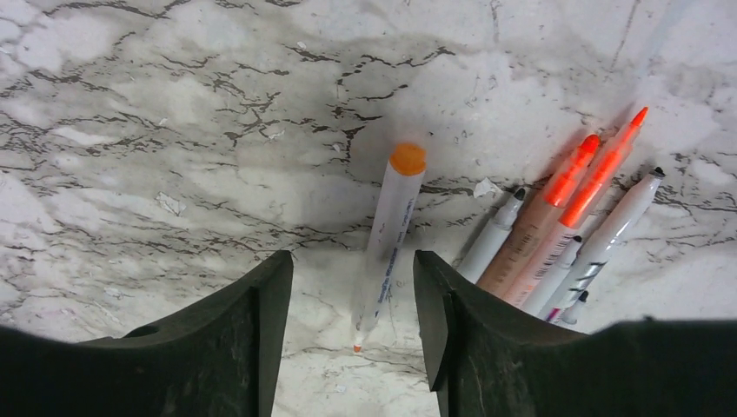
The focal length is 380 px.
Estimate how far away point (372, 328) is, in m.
0.183
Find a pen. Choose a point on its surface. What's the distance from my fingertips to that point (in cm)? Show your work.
Where the fingertips would meet: pixel (353, 257), depth ≈ 14.9 cm
Pen: pixel (402, 175), depth ≈ 12.7 cm
Forward = object depth - fingertip depth = 12.7 - 14.9 = -2.2 cm
Right of the fingertips ≈ 1.7 cm
Down from the fingertips ≈ -3.0 cm
Total distance = √(forward² + right² + down²) = √((-2.2)² + 1.7² + (-3.0)²) = 4.1 cm
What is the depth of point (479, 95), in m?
0.121
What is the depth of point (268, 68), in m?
0.118
